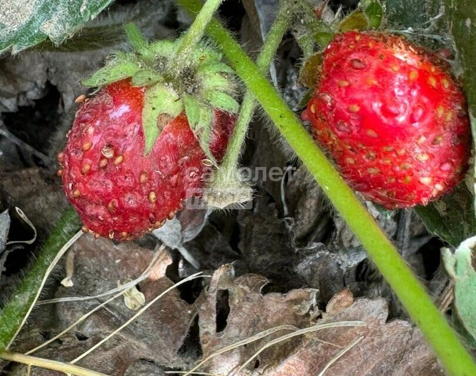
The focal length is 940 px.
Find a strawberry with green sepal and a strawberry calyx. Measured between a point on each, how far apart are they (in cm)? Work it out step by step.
Strawberry with green sepal: pixel (147, 136), depth ≈ 11.9 cm
Strawberry calyx: pixel (172, 84), depth ≈ 11.8 cm
Offset across the image ≈ 0.7 cm
Depth offset = 11.9 − 11.8 = 0.1 cm
Straight-line distance = √(offset across the image² + depth offset²) = √(0.7² + 0.1²) = 0.7 cm
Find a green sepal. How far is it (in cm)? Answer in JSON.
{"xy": [158, 111], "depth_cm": 11.8}
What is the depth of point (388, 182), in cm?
12.2
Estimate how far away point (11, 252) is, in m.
0.145
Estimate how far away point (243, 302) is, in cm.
13.7
